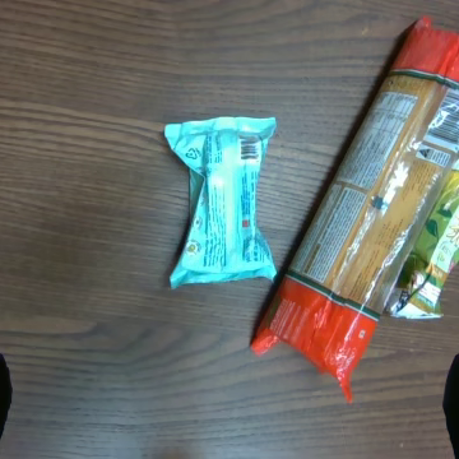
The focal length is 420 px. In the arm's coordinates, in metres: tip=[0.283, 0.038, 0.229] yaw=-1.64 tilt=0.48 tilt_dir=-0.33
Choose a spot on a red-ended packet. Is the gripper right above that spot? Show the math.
Red-ended packet: at (337, 284)
Spot straight below the gripper: (181, 277)
Offset right in the image ≈ 0.111 m
Offset up in the image ≈ -0.004 m
Image right, in the arm's axes = (cos(yaw), sin(yaw)) = (cos(-1.64), sin(-1.64)) = (-0.069, -0.998)
Image up, in the arm's axes = (-sin(yaw), cos(yaw)) = (0.998, -0.069)
Move = offset right * image right + offset up * image up = 0.111 * (-0.069, -0.998) + (-0.004) * (0.998, -0.069) = (-0.012, -0.111) m
Target = tip + move = (0.283, 0.038) + (-0.012, -0.111) = (0.271, -0.073) m
Distance to move = sqrt((-0.012)^2 + (-0.111)^2) = 0.112 m
Lined up (within 0.02 m)? 0.112 >= 0.02, so no
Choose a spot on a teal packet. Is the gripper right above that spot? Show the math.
Teal packet: at (221, 144)
Spot straight below the gripper: (181, 277)
Offset right in the image ≈ 0.027 m
Offset up in the image ≈ 0.097 m
Image right, in the arm's axes = (cos(yaw), sin(yaw)) = (cos(-1.64), sin(-1.64)) = (-0.069, -0.998)
Image up, in the arm's axes = (-sin(yaw), cos(yaw)) = (0.998, -0.069)
Move = offset right * image right + offset up * image up = 0.027 * (-0.069, -0.998) + 0.097 * (0.998, -0.069) = (0.095, -0.034) m
Target = tip + move = (0.283, 0.038) + (0.095, -0.034) = (0.378, 0.004) m
Distance to move = sqrt(0.095^2 + (-0.034)^2) = 0.101 m
Lined up (within 0.02 m)? 0.101 >= 0.02, so no
